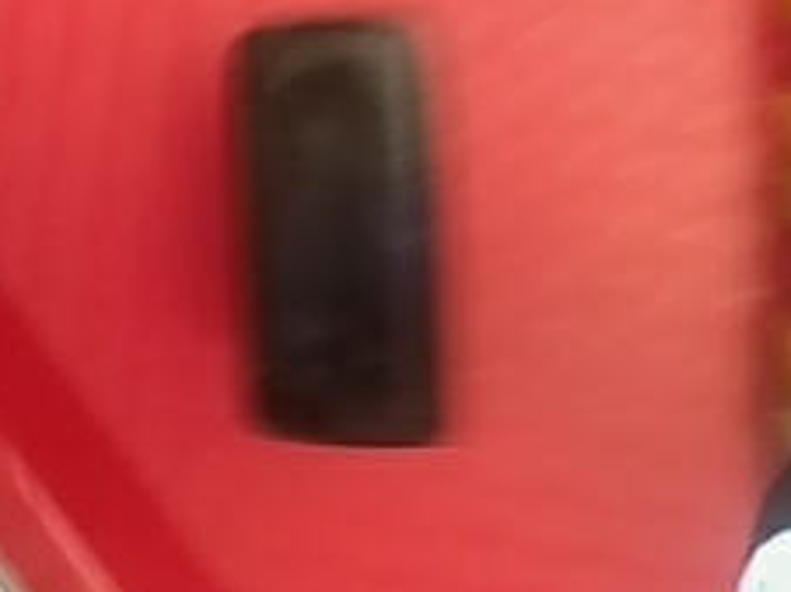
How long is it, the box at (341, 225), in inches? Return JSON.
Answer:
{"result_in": 2.4}
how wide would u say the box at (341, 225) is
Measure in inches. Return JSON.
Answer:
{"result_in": 1.1}
